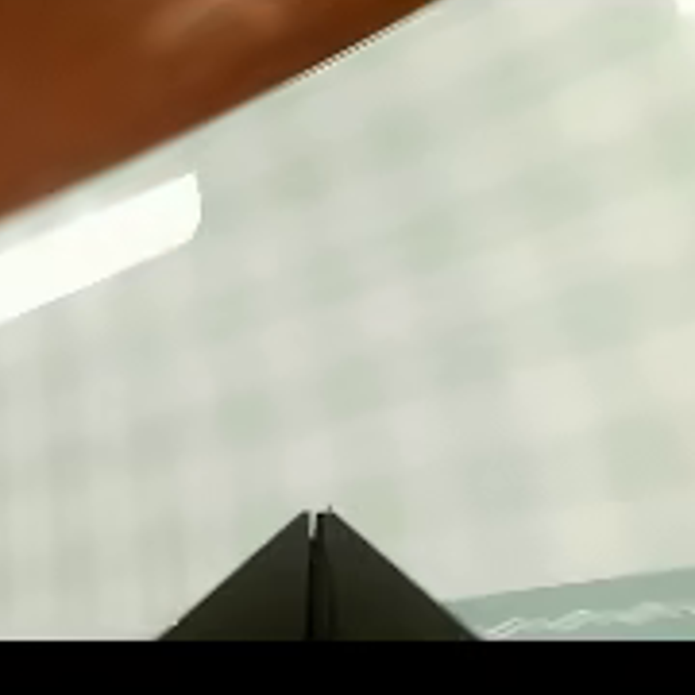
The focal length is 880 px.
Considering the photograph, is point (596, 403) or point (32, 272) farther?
point (32, 272)

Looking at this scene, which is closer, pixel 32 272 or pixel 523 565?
pixel 523 565

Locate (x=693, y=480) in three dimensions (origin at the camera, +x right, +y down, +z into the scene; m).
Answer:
(0.176, 0.068, 0.460)

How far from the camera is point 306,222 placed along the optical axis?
1.946 ft

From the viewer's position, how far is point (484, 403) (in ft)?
1.685

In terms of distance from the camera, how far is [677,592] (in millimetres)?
450

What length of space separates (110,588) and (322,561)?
46.9 centimetres

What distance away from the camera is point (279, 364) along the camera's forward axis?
578 mm

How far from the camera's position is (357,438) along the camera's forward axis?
1.778 ft

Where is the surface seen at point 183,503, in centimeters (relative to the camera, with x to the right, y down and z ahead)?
(-10.9, 10.5, 58.4)

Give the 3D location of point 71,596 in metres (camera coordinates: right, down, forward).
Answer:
(-0.193, 0.174, 0.606)

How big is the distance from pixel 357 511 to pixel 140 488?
0.540ft

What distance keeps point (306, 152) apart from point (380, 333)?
0.144 metres

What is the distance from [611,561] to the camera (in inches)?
18.31

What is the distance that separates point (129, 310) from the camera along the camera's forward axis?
0.641 metres

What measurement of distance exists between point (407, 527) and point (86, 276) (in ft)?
1.049

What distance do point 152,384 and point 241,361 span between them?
73 millimetres

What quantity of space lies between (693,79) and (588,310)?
0.140m

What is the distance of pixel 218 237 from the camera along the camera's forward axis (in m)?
0.622

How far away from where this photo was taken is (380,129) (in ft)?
1.919
